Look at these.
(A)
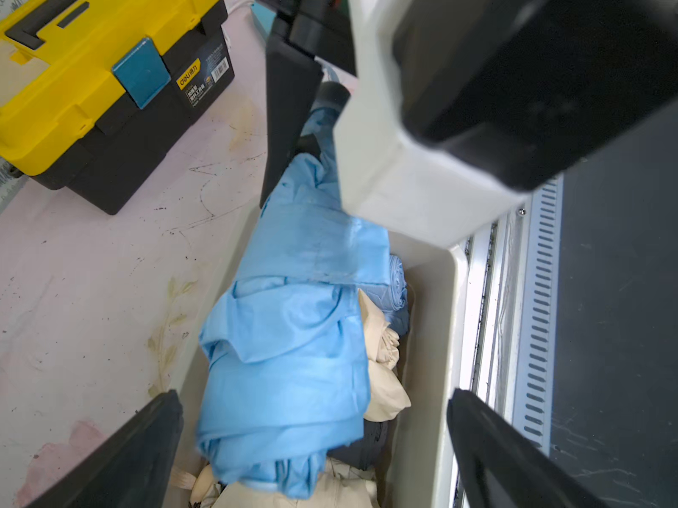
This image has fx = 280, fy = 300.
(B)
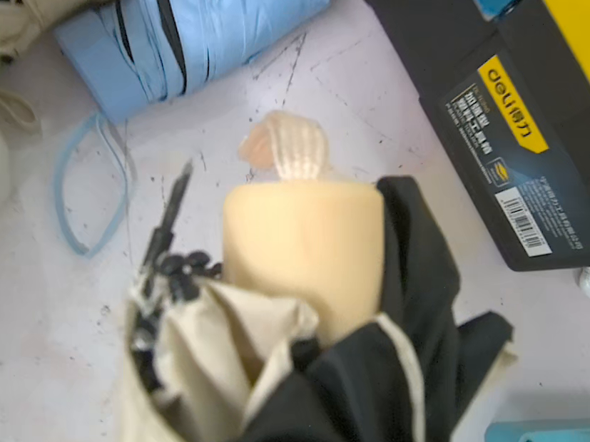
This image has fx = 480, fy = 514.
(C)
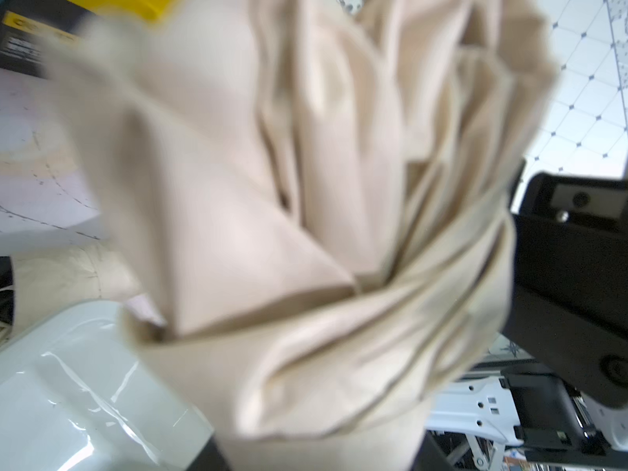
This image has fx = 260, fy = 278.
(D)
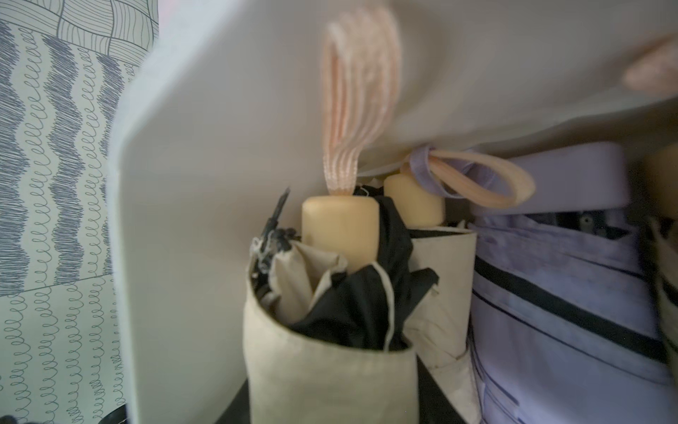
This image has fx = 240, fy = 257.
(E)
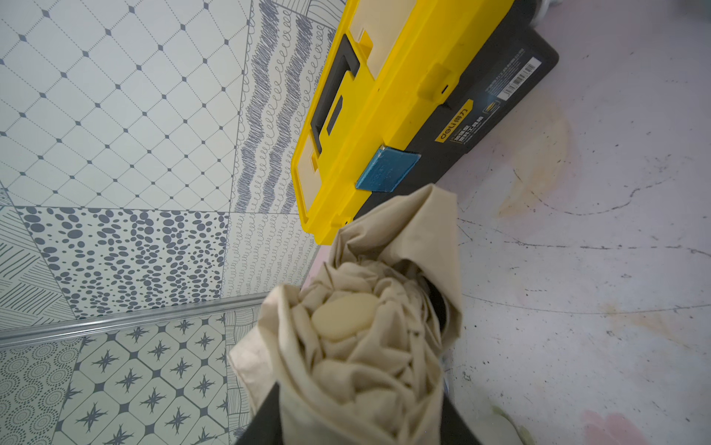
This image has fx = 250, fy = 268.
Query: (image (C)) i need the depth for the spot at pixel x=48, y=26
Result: 22.4 cm
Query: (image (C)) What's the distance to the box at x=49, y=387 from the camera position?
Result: 23.6 cm
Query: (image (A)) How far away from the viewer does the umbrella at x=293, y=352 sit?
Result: 8.9 cm
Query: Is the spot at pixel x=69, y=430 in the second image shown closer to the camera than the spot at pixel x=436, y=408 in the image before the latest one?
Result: no
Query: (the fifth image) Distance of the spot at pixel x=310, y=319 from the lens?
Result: 7.6 cm
